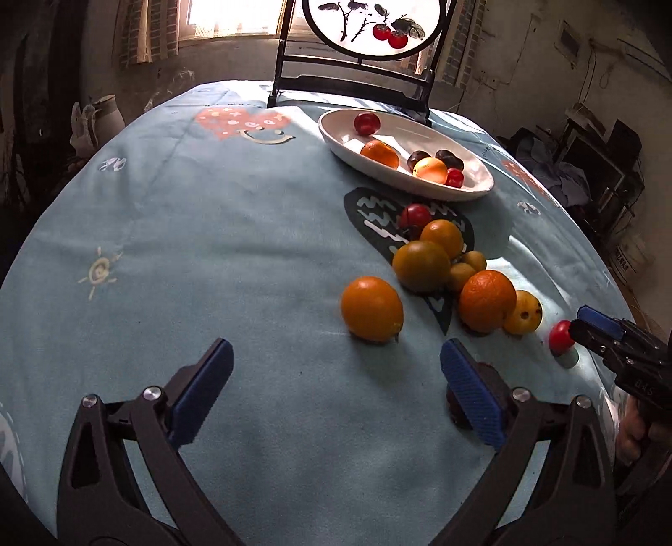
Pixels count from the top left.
Turned a quarter turn clockwise, would the yellow fruit at <526, 317> sit above the small orange at <376, 150> in the picture? -> no
If something were placed exactly halfway between the yellow fruit at <526, 317> and the small orange at <376, 150>, would it appear to the left of the yellow fruit at <526, 317>? -> yes
Which statement about distance from the camera is false: the dark red tomato at <367, 122> is nearer or the yellow fruit at <526, 317> is nearer? -> the dark red tomato is nearer
